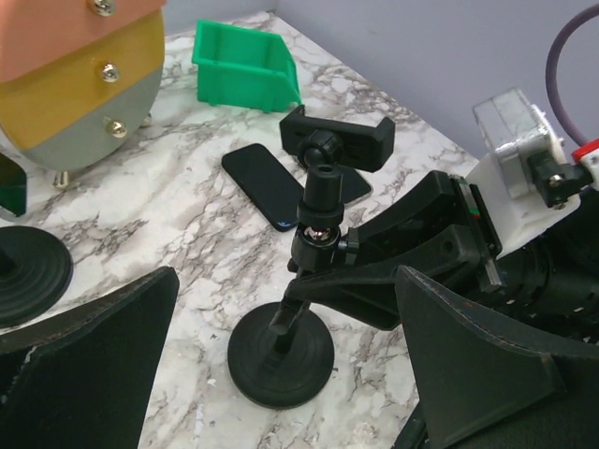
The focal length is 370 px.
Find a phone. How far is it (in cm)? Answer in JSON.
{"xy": [275, 192], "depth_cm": 51.6}
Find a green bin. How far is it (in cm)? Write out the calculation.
Position in the image: (255, 51)
Endpoints: (243, 106), (252, 30)
Span in the image = √((252 - 243)² + (106 - 30)²) = 77 px
True span ≈ 13.5 cm
Depth = focal length × true span / span in the image = 370 × 13.5 / 77 = 64.9 cm
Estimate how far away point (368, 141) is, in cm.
21.2
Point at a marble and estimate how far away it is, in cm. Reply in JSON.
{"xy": [156, 205], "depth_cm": 47.0}
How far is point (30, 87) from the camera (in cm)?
32.2
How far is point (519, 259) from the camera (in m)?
0.23
